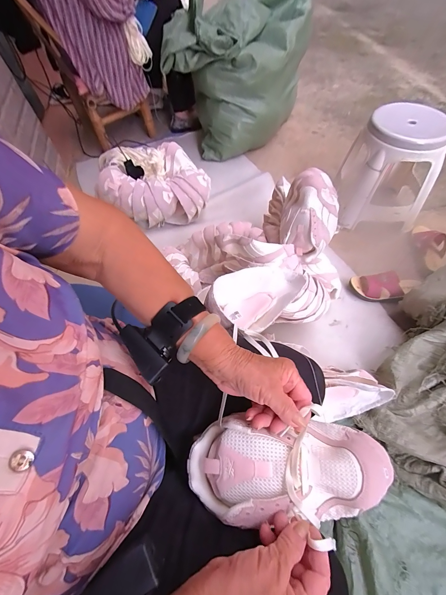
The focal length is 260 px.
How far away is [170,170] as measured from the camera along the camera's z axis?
3.596ft

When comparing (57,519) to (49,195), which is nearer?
(57,519)

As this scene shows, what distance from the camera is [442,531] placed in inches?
19.94

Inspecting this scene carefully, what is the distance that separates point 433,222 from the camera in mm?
1077

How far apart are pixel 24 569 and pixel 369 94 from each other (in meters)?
2.274

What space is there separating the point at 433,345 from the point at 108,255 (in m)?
0.786

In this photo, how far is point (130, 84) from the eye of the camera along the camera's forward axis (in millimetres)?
1225

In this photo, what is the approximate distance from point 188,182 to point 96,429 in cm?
93.6

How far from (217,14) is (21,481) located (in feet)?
4.756

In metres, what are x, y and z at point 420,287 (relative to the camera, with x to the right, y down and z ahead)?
(0.566, -0.016, 0.764)

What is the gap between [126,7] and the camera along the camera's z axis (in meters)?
1.069

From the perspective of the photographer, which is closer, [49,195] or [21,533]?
[21,533]

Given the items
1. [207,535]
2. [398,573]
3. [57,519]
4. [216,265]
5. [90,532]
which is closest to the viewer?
[57,519]

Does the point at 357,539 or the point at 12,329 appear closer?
the point at 12,329

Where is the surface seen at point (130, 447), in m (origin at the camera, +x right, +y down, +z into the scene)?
(-0.096, 0.158, 0.253)

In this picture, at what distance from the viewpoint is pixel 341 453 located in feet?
0.885

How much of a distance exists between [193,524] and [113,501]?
0.105 m

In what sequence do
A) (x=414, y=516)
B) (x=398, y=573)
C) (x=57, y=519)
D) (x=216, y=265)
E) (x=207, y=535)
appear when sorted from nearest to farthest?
(x=57, y=519) → (x=207, y=535) → (x=398, y=573) → (x=414, y=516) → (x=216, y=265)

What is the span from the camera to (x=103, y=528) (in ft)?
0.693

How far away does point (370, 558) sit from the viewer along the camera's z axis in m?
0.454

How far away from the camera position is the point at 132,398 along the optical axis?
0.277m

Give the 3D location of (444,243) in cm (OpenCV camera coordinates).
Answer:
(76.9, -17.2, 95.0)

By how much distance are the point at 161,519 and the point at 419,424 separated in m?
0.672
